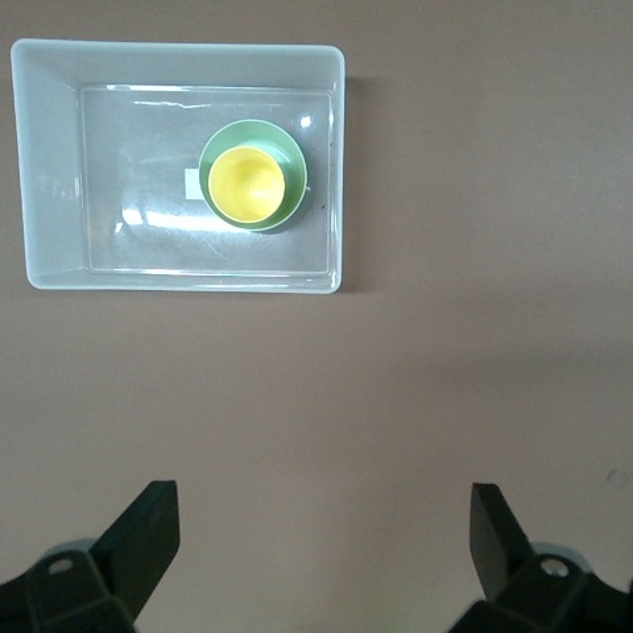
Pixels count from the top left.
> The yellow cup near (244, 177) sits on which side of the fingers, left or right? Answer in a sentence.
To grasp the yellow cup near (244, 177), the jaws have to slide left.
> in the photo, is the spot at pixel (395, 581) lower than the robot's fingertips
Yes.
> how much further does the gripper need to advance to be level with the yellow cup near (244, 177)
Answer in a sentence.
To be level with the yellow cup near (244, 177), the gripper must still advance 394 millimeters.
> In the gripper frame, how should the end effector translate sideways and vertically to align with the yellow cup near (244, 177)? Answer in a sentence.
The alignment correction needed for the yellow cup near (244, 177) in the gripper frame is 109 millimeters to the left and 182 millimeters up.
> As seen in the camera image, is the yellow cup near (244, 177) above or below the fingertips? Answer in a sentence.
In the camera image, the yellow cup near (244, 177) is above the fingertips.
